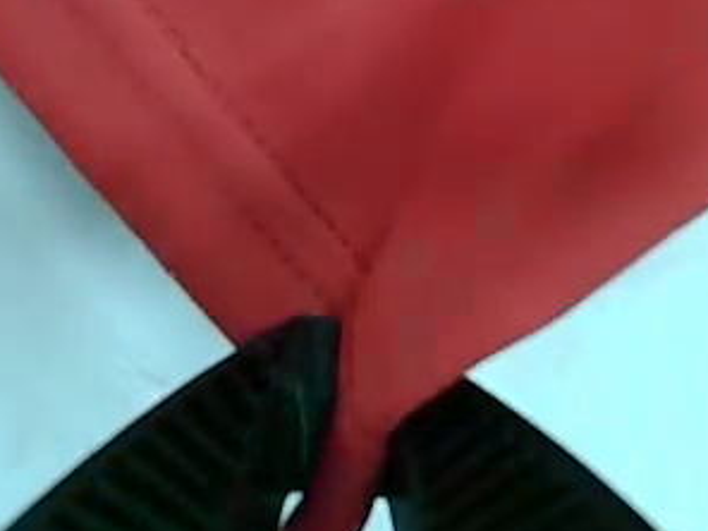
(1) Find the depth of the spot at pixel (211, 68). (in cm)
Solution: around 14 centimetres
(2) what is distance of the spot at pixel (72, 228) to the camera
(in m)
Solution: around 0.16 metres
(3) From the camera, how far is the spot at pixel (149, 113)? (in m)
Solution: around 0.14 metres
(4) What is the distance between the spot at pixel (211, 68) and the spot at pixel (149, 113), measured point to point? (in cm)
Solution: around 1 centimetre
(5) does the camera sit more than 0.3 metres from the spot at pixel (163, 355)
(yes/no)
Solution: no
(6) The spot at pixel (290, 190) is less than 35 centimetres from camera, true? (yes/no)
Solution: yes
